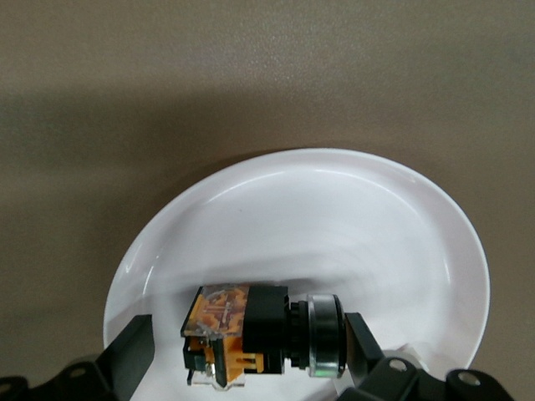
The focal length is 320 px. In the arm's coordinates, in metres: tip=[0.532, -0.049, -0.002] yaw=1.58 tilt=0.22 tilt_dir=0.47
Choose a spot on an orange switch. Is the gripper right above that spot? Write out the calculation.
Orange switch: at (252, 335)
Going straight down, the gripper lands at: (248, 319)
Gap right in the image ≈ 0.000 m
Gap up in the image ≈ 0.016 m, after correcting for the viewing angle (in raw pixels, the point is below the landing spot)
Image right, in the arm's axes = (cos(yaw), sin(yaw)) = (cos(1.58), sin(1.58)) = (-0.009, 1.000)
Image up, in the arm's axes = (-sin(yaw), cos(yaw)) = (-1.000, -0.009)
Move = gap right * image right + gap up * image up = 0.000 * (-0.009, 1.000) + 0.016 * (-1.000, -0.009) = (-0.016, 0.000) m
New position = tip + move = (0.532, -0.049) + (-0.016, 0.000) = (0.516, -0.049) m
Distance to move = sqrt((-0.016)^2 + 0.000^2) = 0.016 m
Lined up (within 0.02 m)? 0.016 < 0.02, so yes
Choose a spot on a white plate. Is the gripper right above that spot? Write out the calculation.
White plate: at (334, 192)
Going straight down, the gripper lands at: (248, 319)
Gap right in the image ≈ 0.041 m
Gap up in the image ≈ 0.066 m
Image right, in the arm's axes = (cos(yaw), sin(yaw)) = (cos(1.58), sin(1.58)) = (-0.009, 1.000)
Image up, in the arm's axes = (-sin(yaw), cos(yaw)) = (-1.000, -0.009)
Move = gap right * image right + gap up * image up = 0.041 * (-0.009, 1.000) + 0.066 * (-1.000, -0.009) = (-0.066, 0.040) m
New position = tip + move = (0.532, -0.049) + (-0.066, 0.040) = (0.466, -0.009) m
Distance to move = sqrt((-0.066)^2 + 0.040^2) = 0.077 m
Lined up (within 0.02 m)? 0.077 >= 0.02, so no
